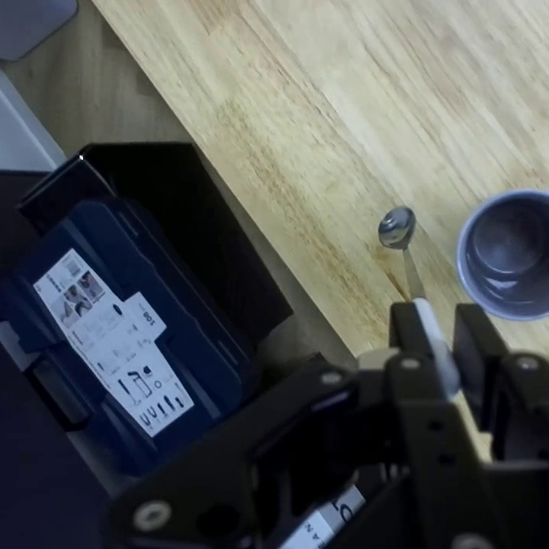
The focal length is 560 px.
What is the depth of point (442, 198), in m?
0.482
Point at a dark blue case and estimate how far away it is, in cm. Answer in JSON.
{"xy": [110, 231], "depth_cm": 79.7}
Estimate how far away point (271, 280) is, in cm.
109.9
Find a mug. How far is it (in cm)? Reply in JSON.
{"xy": [524, 254], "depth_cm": 45.2}
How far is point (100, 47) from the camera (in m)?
1.292
